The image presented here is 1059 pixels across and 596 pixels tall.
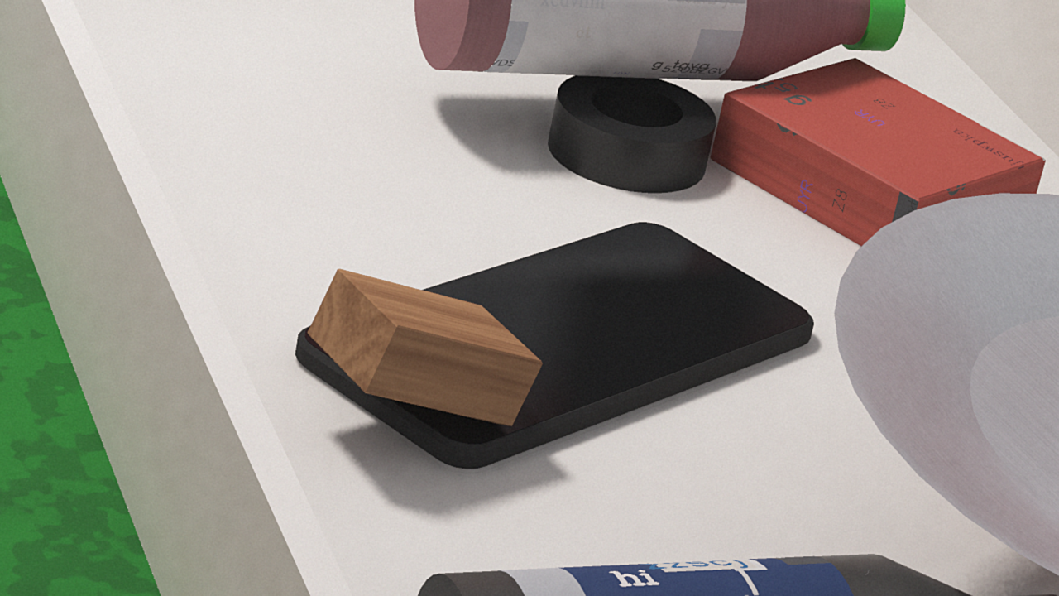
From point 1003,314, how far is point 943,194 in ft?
0.563

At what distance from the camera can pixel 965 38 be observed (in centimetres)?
117.9

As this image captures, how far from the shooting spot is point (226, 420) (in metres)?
0.719

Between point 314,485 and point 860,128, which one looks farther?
point 860,128

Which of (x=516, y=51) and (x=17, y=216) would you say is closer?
(x=17, y=216)

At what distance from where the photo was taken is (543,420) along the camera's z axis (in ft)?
2.846

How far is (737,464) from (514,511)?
78mm

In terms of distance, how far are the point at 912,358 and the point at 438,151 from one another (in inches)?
10.67

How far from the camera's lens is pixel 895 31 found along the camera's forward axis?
107.9 centimetres

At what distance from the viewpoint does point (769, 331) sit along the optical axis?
93.9cm

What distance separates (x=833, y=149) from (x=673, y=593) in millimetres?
335

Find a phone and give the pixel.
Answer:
[596,338]

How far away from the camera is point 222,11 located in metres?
1.100

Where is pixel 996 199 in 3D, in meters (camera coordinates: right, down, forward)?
(0.133, -0.028, 0.868)

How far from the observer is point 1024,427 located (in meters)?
0.801

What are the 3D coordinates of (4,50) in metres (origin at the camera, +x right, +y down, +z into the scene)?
(-0.165, -0.078, 0.958)

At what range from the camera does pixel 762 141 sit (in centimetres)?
104.1

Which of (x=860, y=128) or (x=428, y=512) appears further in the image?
(x=860, y=128)
